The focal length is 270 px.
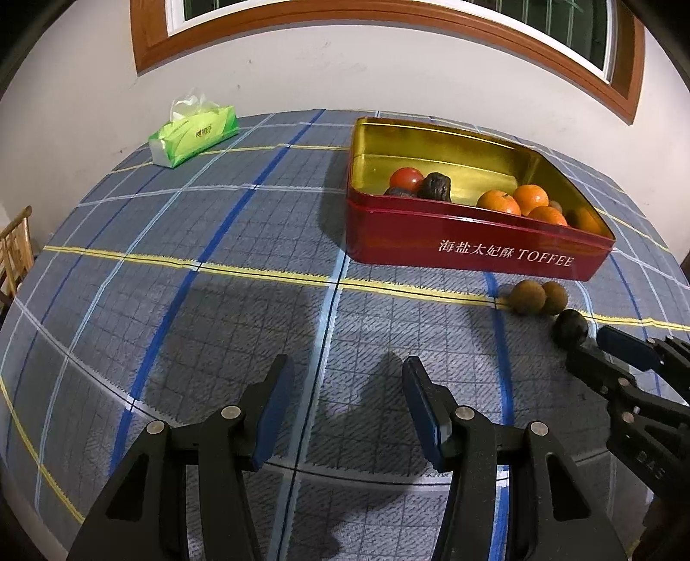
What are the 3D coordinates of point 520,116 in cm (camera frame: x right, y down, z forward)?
(45.9, -46.1, 47.3)

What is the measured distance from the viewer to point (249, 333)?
142 millimetres

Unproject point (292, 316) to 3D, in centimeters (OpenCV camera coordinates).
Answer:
(-3.1, 1.4, 14.9)

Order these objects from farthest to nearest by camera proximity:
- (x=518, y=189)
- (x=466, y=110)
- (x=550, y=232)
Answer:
(x=466, y=110) → (x=518, y=189) → (x=550, y=232)

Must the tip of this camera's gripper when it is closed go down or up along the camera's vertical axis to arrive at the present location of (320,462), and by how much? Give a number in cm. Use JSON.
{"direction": "down", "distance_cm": 4.2}

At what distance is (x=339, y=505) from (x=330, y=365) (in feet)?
0.234

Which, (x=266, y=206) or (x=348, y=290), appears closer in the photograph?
(x=348, y=290)

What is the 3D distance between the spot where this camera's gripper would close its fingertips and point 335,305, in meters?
0.036

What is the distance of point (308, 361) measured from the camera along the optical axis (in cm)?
13.3

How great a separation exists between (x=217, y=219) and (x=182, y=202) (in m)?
0.074

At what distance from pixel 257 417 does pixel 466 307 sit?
0.134 m

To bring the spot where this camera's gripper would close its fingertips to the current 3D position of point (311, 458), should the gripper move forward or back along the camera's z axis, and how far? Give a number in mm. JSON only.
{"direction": "back", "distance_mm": 28}

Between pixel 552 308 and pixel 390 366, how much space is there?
11.6cm

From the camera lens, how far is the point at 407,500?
3.52 inches

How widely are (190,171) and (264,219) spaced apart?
18.6 cm

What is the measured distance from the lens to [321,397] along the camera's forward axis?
12.1 cm

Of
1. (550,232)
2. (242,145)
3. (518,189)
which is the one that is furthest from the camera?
(242,145)

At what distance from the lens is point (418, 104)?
51.0 cm

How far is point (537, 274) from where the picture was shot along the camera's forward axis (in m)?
0.169

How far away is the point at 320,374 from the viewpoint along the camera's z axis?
12.9 cm

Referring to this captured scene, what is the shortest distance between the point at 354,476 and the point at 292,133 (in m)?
0.410

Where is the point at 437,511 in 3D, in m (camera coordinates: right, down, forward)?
(0.041, 0.099, 0.084)

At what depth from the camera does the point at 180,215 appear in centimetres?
21.7

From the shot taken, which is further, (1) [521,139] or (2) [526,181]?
(1) [521,139]

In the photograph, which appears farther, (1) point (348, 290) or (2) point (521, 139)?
(2) point (521, 139)

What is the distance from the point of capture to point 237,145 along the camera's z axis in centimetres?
32.5

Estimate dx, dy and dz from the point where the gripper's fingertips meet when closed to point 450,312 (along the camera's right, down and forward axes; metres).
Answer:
(0.062, -0.022, 0.020)
